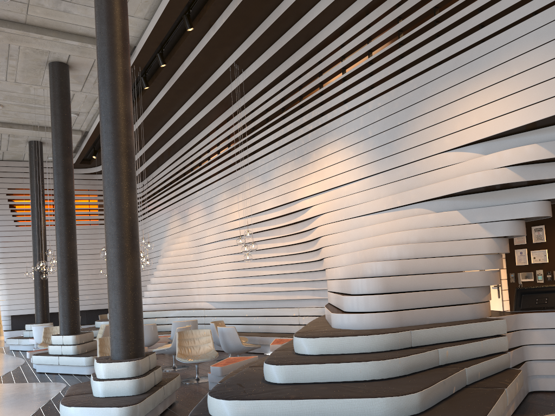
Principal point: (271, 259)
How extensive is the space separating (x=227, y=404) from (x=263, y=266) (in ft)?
21.7

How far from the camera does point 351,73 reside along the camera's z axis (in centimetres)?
717

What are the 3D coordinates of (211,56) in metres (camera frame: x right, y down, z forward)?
(-1.13, -3.82, 8.99)

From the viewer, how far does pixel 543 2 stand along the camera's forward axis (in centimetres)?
464

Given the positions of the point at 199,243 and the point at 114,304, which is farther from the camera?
the point at 199,243

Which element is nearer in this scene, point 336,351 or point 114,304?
point 336,351

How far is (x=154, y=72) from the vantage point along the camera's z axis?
33.5ft

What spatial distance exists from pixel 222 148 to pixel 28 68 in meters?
4.25

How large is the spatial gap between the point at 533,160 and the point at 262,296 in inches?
254

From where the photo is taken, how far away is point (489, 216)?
5.40m

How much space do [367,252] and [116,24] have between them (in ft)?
13.1

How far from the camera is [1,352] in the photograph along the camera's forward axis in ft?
43.7

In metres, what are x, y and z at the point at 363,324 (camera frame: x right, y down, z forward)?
(0.94, 0.67, 4.90)

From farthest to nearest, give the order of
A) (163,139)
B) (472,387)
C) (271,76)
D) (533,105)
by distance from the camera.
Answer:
(163,139), (271,76), (533,105), (472,387)

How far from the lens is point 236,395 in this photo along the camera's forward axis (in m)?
3.90

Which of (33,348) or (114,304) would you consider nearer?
(114,304)

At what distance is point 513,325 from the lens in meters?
5.43

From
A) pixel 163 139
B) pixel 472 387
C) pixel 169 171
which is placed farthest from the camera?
pixel 169 171

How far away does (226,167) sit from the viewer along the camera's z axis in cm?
1089

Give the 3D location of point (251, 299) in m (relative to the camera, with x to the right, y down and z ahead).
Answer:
(-0.45, 0.89, 10.58)

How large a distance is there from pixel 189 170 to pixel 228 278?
3.86 m

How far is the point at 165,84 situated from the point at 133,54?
3.99 ft

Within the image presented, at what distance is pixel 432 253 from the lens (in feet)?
17.9
